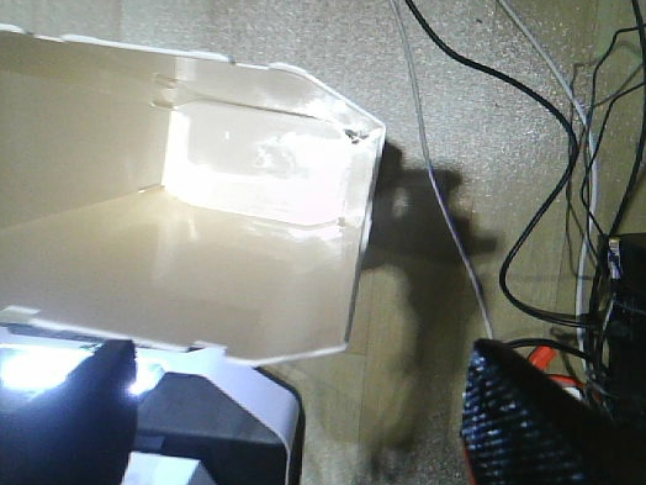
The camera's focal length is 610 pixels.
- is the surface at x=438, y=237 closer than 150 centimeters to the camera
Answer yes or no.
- Yes.
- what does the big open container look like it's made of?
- it looks like smooth, shiny plastic.
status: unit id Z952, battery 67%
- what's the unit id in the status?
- the unit id is Z952.
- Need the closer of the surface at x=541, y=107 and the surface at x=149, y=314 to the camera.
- The surface at x=149, y=314.
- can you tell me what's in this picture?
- it's a view of an empty, pale open container on a speckled floor, with tangled cables to the right, a white and black object at the lower left, and dark gripper fingers at the bottom.
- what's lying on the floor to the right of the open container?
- there are several black and pale cables on the floor to its right.
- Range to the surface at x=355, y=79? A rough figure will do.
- Approximately 79 centimeters.
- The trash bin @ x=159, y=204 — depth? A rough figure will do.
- Approximately 74 centimeters.
